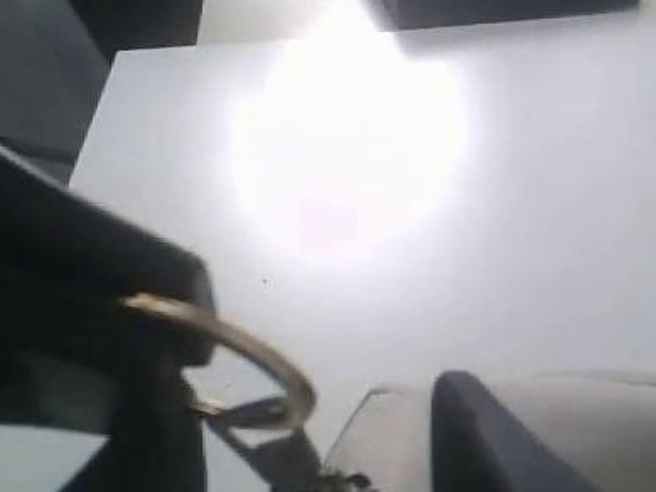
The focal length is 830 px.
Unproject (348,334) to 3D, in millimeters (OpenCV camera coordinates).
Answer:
(12, 54, 511)

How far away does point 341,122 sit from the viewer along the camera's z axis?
0.722 metres

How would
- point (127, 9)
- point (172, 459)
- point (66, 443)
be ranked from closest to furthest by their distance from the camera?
point (172, 459) < point (66, 443) < point (127, 9)

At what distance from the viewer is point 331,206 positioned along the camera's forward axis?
62.2 cm

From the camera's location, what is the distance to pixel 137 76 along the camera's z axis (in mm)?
821

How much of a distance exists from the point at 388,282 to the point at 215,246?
0.425ft

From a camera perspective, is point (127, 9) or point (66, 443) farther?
point (127, 9)

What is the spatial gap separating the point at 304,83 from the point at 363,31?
0.130 m

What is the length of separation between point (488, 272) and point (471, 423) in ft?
1.512

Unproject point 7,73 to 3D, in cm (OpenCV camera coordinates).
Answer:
(-53.7, -29.0, 137.4)

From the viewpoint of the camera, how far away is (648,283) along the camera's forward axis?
53.5cm

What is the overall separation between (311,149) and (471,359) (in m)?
0.266

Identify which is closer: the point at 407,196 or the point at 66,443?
the point at 66,443

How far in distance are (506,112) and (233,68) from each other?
27.8cm

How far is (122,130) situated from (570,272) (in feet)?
1.334

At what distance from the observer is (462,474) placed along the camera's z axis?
99 mm

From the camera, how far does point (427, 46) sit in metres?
0.839

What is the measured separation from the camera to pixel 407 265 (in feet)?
1.842

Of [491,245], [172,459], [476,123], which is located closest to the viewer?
[172,459]

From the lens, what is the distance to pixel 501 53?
815 mm

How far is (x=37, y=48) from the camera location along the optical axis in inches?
52.40

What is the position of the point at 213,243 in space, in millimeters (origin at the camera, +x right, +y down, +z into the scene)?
(-82, -2, 593)

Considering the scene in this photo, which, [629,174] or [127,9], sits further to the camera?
[127,9]
